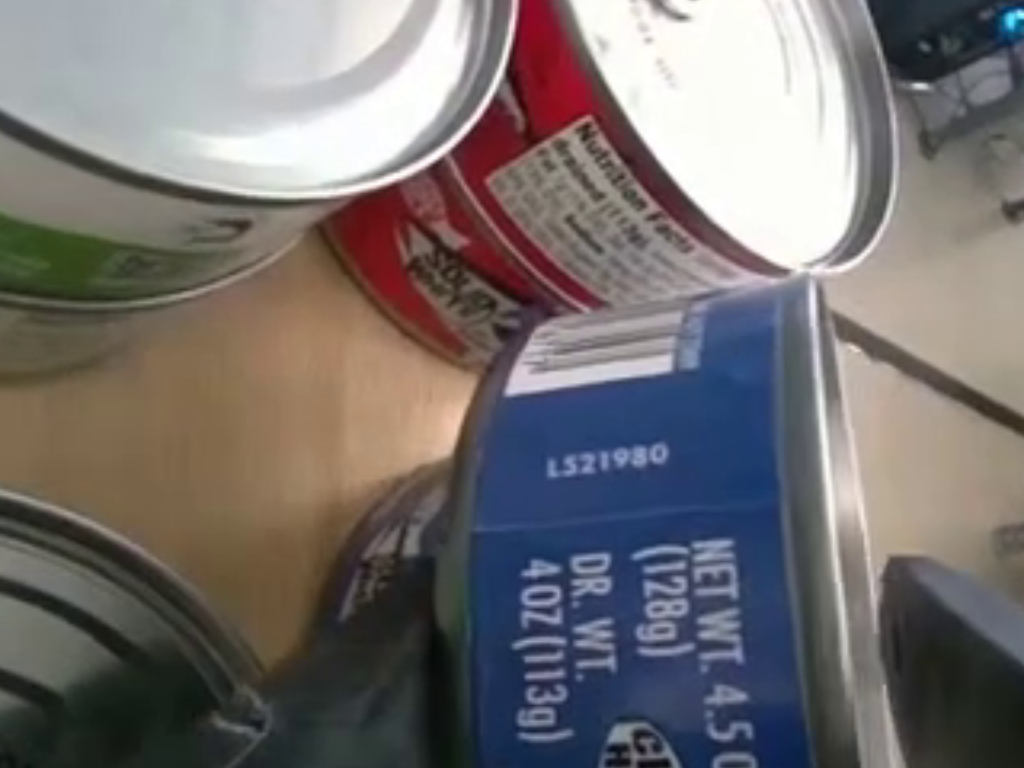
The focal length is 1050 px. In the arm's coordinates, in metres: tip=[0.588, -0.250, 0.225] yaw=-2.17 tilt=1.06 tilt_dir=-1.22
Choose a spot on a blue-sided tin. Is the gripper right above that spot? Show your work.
Blue-sided tin: at (654, 702)
Where the gripper would land: (669, 621)
Offset right in the picture ~ -0.020 m
Offset up in the picture ~ -0.013 m
Picture right, in the arm's axes = (cos(yaw), sin(yaw)) = (cos(-2.17), sin(-2.17)) = (-0.564, -0.826)
Picture up, in the arm's axes = (-sin(yaw), cos(yaw)) = (0.826, -0.564)
Move = offset right * picture right + offset up * picture up = -0.020 * (-0.564, -0.826) + (-0.013) * (0.826, -0.564) = (0.001, 0.024) m
Goal = tip + move = (0.588, -0.250) + (0.001, 0.024) = (0.589, -0.226) m
Distance to move = sqrt(0.001**2 + 0.024**2) = 0.024 m
Lined up (within 0.02 m)? 0.024 >= 0.02, so no
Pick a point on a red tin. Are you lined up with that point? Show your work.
Red tin: at (683, 75)
Where the gripper would land: (669, 621)
Offset right in the picture ~ 0.007 m
Offset up in the picture ~ 0.081 m
Picture right, in the arm's axes = (cos(yaw), sin(yaw)) = (cos(-2.17), sin(-2.17)) = (-0.564, -0.826)
Picture up, in the arm's axes = (-sin(yaw), cos(yaw)) = (0.826, -0.564)
Move = offset right * picture right + offset up * picture up = 0.007 * (-0.564, -0.826) + 0.081 * (0.826, -0.564) = (0.063, -0.051) m
Goal = tip + move = (0.588, -0.250) + (0.063, -0.051) = (0.651, -0.301) m
Distance to move = sqrt(0.063**2 + (-0.051)**2) = 0.081 m
Lined up (within 0.02 m)? 0.081 >= 0.02, so no
